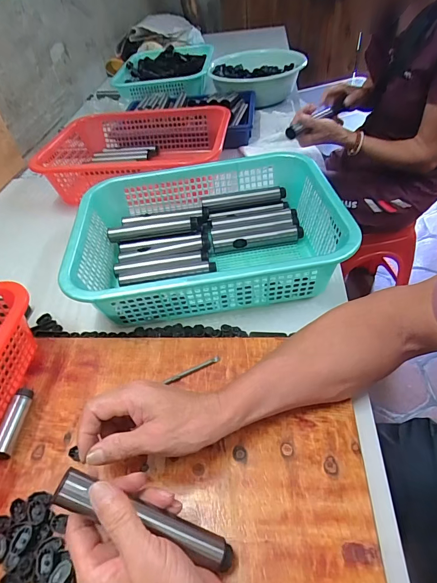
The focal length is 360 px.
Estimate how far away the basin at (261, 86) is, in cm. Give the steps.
Opposite edges: (211, 64), (307, 64)
Physical size ≈ 29.7 cm
Size in pixels = 307 - 211 = 96 px
Distance from the camera = focal length * physical size / size in pixels = 360 * 29.7 / 96 = 111.4 cm
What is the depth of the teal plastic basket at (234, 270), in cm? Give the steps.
Opposite edges: (58, 274), (358, 226)
Physical size ≈ 47.4 cm
Size in pixels = sqrt((358 - 58)^2 + (274 - 226)^2) = 304 px
Distance from the camera = focal length * physical size / size in pixels = 360 * 47.4 / 304 = 56.1 cm
